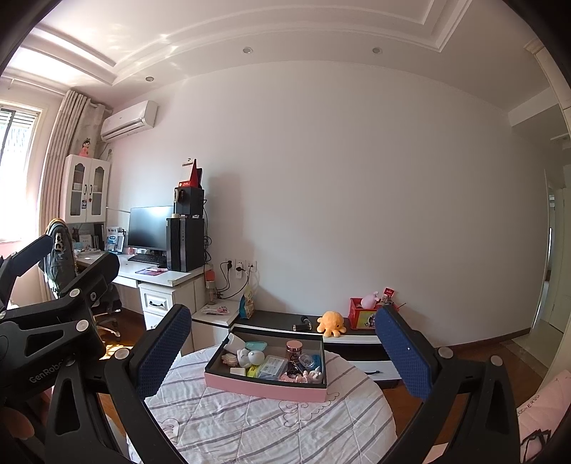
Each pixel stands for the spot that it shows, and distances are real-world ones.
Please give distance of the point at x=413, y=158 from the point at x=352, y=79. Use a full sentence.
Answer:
The point at x=413, y=158 and the point at x=352, y=79 are 0.86 meters apart.
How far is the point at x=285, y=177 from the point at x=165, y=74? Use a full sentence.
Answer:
The point at x=285, y=177 and the point at x=165, y=74 sit about 1.73 meters from each other.
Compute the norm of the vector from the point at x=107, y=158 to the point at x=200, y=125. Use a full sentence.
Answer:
Taking depth into account, the point at x=107, y=158 and the point at x=200, y=125 are 1.37 meters apart.
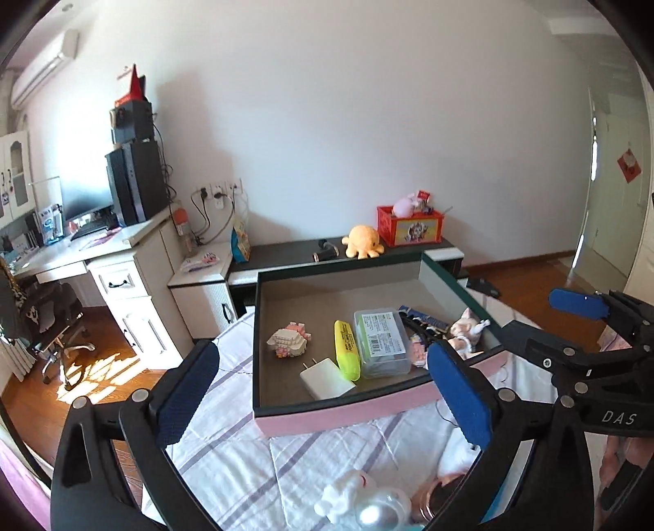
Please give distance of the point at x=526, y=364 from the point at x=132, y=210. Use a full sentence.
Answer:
The point at x=526, y=364 and the point at x=132, y=210 are 1.35 meters apart.
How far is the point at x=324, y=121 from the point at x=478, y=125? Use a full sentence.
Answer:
The point at x=324, y=121 and the point at x=478, y=125 sit about 1.03 meters from each other.
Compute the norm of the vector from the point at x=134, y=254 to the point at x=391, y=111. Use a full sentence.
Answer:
Taking depth into account, the point at x=134, y=254 and the point at x=391, y=111 are 1.42 meters apart.
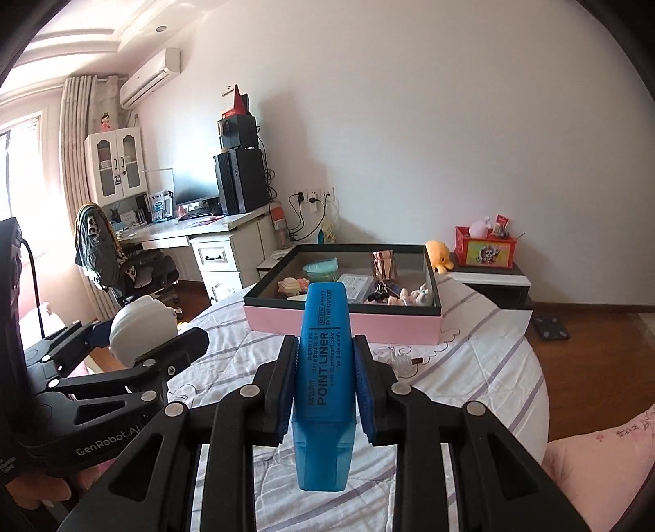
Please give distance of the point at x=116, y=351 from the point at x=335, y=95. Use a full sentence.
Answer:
The point at x=116, y=351 and the point at x=335, y=95 are 1.58 meters apart.
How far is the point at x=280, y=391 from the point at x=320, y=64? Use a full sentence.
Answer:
The point at x=280, y=391 and the point at x=320, y=64 sit about 1.70 meters from each other.
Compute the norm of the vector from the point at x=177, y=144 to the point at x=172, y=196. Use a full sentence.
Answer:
Taking depth into account, the point at x=177, y=144 and the point at x=172, y=196 are 0.46 meters apart.
